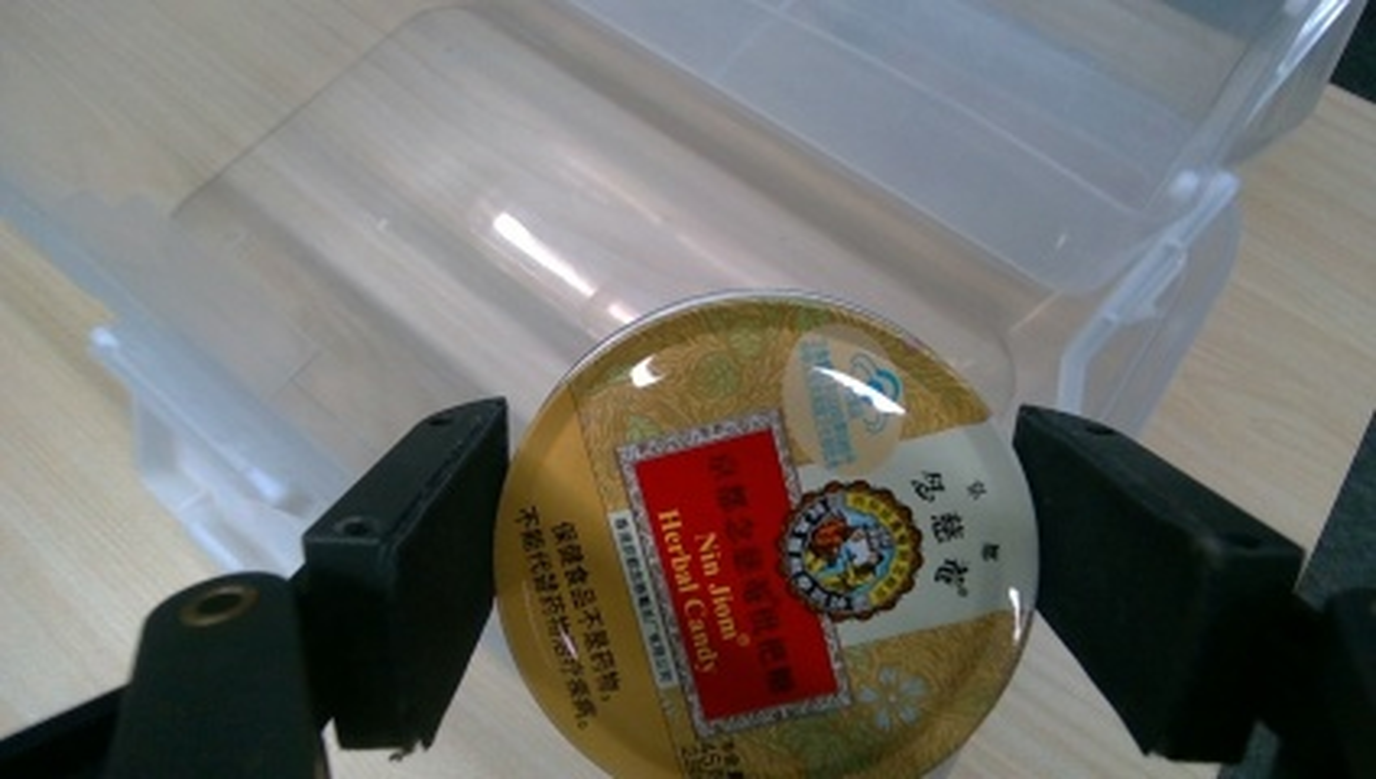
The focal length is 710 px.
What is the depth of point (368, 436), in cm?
24.9
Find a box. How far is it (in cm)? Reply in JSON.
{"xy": [371, 196], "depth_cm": 28.6}
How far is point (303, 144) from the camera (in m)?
0.29
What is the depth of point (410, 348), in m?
0.26
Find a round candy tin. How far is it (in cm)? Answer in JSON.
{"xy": [767, 527], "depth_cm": 7.5}
